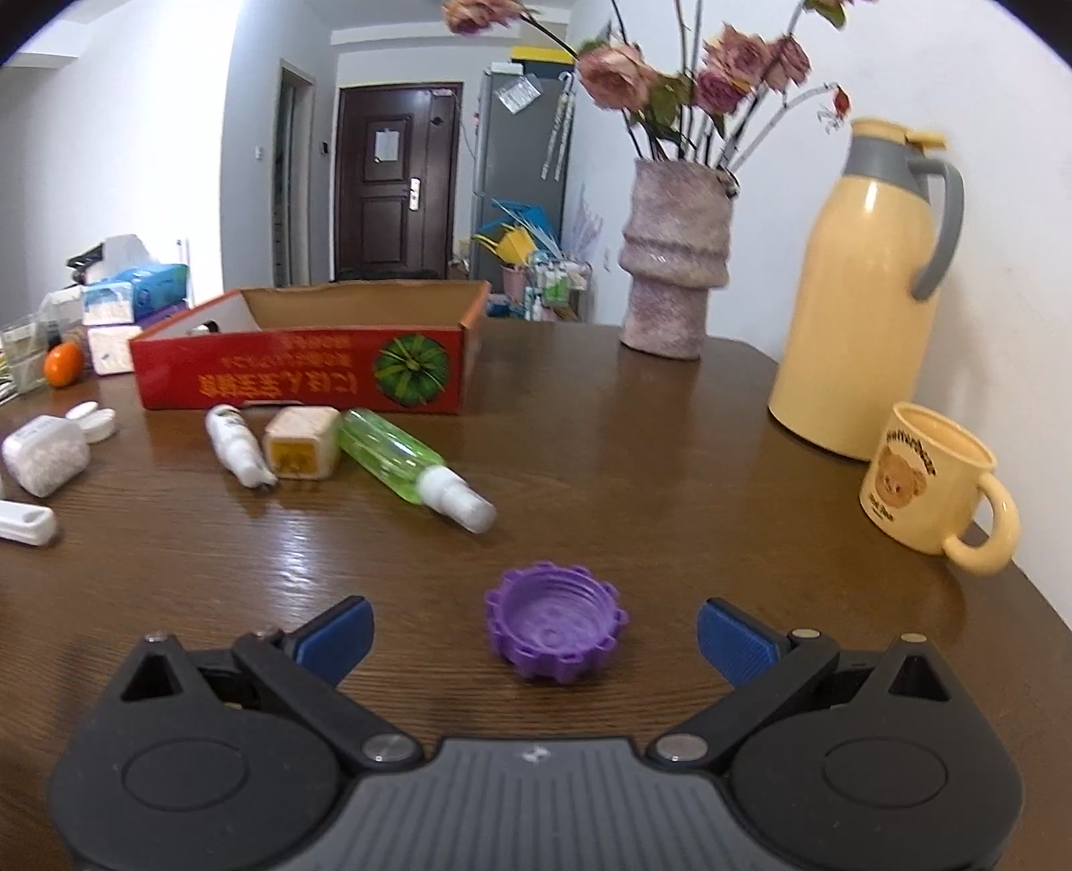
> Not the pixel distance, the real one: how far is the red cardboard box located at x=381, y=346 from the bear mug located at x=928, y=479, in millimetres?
402 millimetres
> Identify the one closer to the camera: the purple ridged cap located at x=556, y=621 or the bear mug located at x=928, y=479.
the purple ridged cap
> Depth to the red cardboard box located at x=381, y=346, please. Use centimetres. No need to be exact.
35 centimetres
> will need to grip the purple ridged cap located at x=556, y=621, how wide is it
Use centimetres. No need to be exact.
5 centimetres
